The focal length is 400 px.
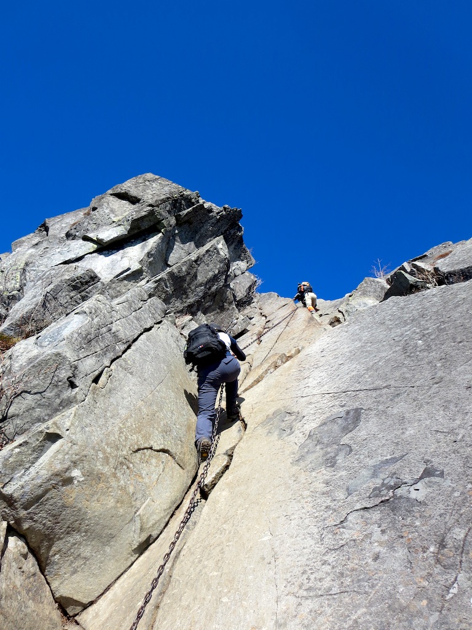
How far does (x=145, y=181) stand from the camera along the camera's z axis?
17.1 metres

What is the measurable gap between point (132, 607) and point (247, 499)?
199 cm

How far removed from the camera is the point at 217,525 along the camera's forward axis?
5809 mm

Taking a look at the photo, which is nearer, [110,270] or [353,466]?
[353,466]

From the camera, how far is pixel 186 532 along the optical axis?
6000 millimetres

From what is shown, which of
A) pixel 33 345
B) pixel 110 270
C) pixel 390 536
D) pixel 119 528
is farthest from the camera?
pixel 110 270

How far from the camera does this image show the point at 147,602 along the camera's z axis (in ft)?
16.2

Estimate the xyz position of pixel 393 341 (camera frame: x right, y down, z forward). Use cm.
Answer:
(312, 52, 798)

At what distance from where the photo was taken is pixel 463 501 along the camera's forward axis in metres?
4.02

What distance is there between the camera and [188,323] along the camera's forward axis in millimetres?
13758

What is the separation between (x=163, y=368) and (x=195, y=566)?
13.9 ft

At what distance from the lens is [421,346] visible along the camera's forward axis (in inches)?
281

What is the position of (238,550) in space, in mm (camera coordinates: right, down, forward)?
(27, 2974, 5066)

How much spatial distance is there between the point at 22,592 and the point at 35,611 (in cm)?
30

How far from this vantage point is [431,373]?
247 inches

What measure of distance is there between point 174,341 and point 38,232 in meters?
11.9

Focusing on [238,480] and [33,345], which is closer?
[238,480]

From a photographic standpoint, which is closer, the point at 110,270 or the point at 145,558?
the point at 145,558

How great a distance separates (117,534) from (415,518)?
432 cm

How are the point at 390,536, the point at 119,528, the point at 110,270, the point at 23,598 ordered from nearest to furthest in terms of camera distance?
the point at 390,536 → the point at 23,598 → the point at 119,528 → the point at 110,270

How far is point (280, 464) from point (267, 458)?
0.48 metres

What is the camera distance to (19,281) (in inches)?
564

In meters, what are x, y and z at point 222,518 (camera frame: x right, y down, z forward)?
(-0.20, 2.99, 5.90)
